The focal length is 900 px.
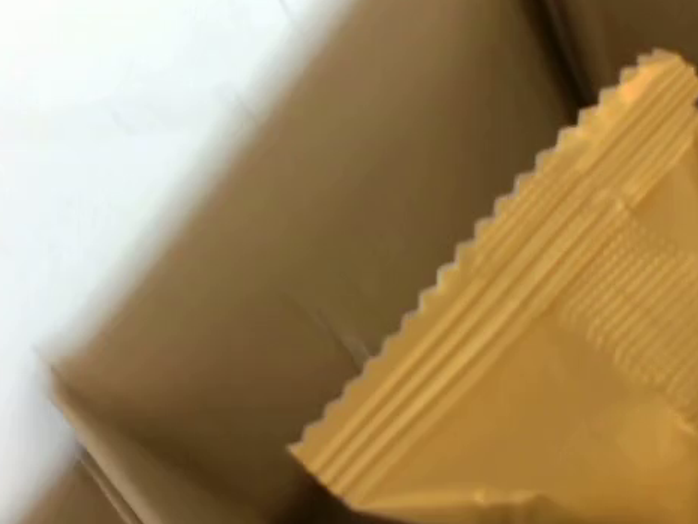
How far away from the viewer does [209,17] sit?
32.0 cm

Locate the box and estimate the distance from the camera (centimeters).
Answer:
(394,194), 40.7 centimeters

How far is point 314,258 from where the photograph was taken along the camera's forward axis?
1.303 feet

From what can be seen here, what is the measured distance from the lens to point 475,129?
418 millimetres

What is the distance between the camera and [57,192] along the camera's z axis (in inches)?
12.56

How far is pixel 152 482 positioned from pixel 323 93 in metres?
0.166

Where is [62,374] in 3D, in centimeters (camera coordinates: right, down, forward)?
(-11.2, 4.4, 34.8)

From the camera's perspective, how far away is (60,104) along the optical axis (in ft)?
0.993

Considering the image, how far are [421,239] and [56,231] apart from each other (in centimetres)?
17.6

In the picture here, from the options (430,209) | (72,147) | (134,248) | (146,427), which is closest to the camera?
(72,147)

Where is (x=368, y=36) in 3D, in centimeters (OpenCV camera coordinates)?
(0.7, -8.8, 36.0)

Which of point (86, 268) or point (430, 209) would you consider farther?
point (430, 209)

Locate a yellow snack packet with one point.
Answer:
(574, 359)

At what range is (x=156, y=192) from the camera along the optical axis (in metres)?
0.342

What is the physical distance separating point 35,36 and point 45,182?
52 mm

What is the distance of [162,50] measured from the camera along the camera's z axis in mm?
315

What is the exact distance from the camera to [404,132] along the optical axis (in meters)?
0.394

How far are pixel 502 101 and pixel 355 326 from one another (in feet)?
0.405

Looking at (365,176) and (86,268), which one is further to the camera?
(365,176)
